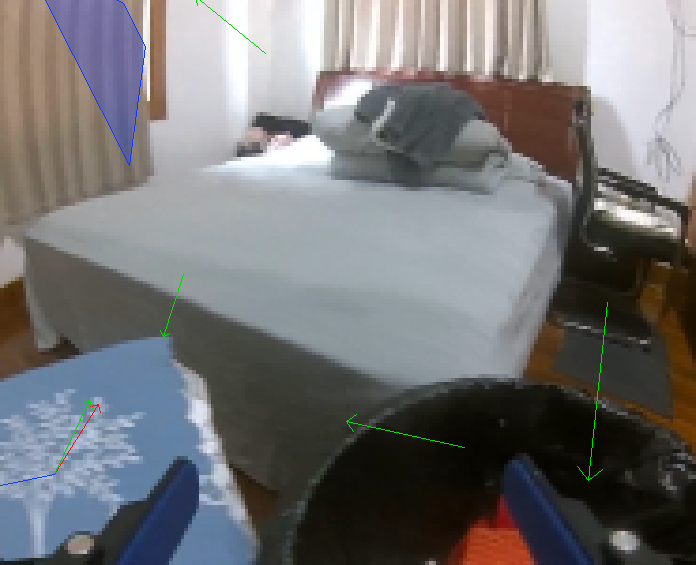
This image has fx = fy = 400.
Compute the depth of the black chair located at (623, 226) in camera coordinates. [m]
1.21 m.

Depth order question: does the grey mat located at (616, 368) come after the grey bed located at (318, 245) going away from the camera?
Yes.

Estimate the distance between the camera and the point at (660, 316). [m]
1.23 m.

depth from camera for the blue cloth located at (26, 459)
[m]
0.24 m.

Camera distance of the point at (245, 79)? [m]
2.67 m.

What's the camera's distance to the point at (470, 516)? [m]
0.31 m.

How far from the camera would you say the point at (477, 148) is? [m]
1.34 m.

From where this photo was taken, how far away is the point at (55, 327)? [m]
1.28 m.

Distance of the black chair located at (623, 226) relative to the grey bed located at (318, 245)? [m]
1.16 m.

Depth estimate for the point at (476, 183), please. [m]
1.38 m.

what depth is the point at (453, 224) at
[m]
0.98 m.

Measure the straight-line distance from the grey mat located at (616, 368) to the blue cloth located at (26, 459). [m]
1.56 m.

